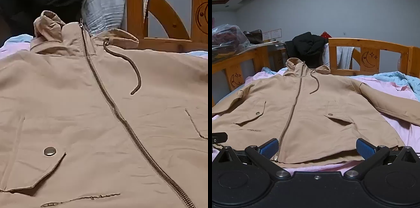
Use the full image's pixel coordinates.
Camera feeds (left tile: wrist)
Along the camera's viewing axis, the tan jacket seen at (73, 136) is 15 in out.
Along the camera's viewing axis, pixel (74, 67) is 22 in out.
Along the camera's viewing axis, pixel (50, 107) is 17 in out.
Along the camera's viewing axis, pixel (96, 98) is 19 in out.
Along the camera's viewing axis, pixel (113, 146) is 14 in out.
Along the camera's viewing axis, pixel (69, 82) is 21 in out.
